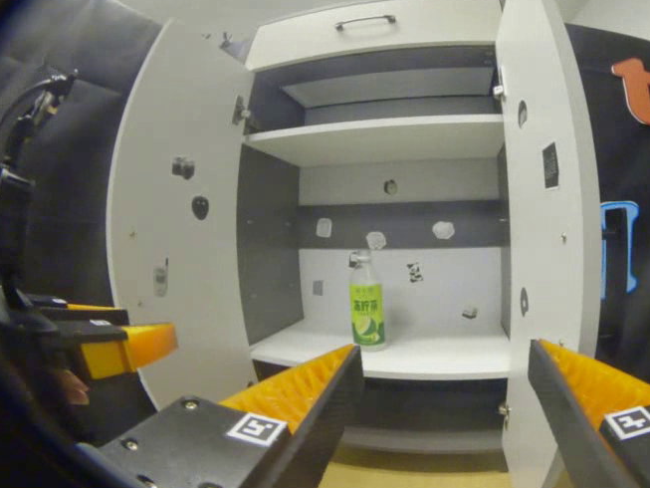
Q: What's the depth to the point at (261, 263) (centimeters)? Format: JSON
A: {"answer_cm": 69.6}
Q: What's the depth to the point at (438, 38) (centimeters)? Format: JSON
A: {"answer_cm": 43.8}
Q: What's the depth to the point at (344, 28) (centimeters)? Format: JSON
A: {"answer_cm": 50.5}
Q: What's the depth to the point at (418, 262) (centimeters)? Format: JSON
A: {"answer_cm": 76.9}
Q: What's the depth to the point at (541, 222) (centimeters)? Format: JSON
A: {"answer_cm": 25.7}
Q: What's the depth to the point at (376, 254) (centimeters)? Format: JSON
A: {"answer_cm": 80.4}
